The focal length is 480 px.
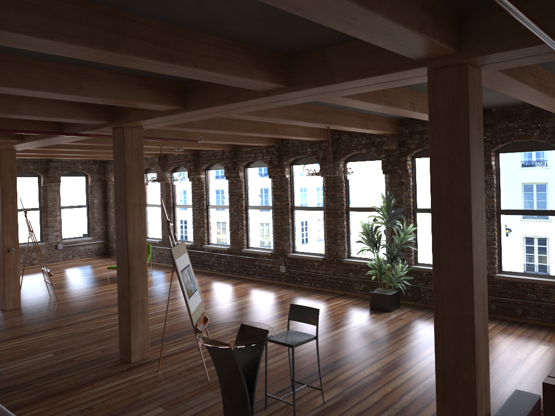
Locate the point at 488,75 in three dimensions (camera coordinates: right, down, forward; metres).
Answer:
(1.71, -0.90, 3.90)

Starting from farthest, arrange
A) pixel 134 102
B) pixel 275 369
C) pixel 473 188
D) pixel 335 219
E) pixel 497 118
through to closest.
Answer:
pixel 335 219
pixel 497 118
pixel 275 369
pixel 134 102
pixel 473 188

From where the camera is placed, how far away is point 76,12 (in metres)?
2.74

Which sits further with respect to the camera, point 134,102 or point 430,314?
point 430,314

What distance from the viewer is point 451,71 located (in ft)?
11.0

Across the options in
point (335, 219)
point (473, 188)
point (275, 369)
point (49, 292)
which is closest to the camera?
point (473, 188)

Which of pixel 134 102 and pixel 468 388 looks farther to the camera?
pixel 134 102

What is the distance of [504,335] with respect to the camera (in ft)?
22.7

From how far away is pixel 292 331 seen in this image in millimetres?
5095

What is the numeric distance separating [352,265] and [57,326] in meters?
5.47

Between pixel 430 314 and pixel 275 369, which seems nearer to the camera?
pixel 275 369

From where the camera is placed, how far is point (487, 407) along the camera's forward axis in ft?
11.4

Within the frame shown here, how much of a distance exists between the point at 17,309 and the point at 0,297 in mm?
433

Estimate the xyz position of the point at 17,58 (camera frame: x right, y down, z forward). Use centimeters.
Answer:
(-210, -103, 388)

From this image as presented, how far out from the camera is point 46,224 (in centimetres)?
1451

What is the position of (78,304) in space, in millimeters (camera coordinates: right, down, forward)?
(-3919, 2346, 9472)

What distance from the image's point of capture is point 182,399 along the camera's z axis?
5.15 metres

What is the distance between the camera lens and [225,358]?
14.1 ft

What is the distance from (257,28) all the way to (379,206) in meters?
6.54

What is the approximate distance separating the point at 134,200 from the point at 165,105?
6.06ft

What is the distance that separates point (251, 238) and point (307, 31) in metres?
8.61

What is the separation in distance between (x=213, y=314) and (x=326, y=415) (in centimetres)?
410

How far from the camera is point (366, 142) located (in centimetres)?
928
